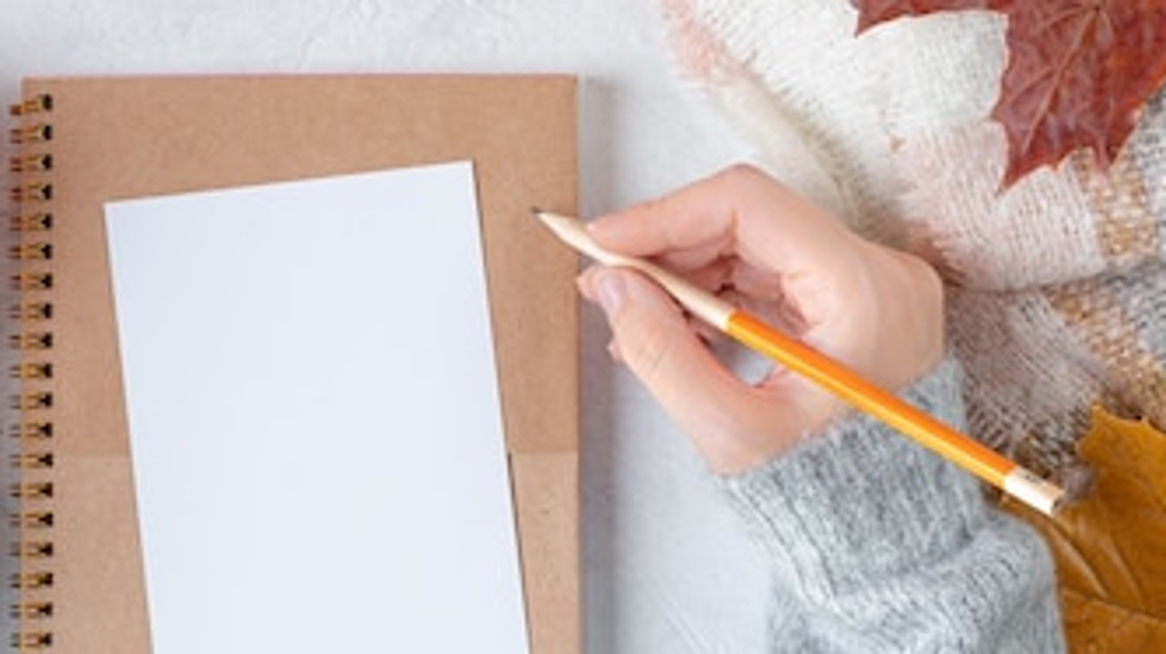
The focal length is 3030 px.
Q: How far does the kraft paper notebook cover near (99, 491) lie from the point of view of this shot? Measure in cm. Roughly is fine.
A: It's roughly 88 cm from the lens.
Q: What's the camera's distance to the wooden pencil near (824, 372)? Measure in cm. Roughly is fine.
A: Maybe 81 cm.
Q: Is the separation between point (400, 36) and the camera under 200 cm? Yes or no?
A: yes
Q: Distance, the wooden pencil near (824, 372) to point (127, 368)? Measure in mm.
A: They're about 202 mm apart.
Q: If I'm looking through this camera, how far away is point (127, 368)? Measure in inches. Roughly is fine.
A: Looks like 35 in.
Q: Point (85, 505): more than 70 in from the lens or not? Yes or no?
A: no
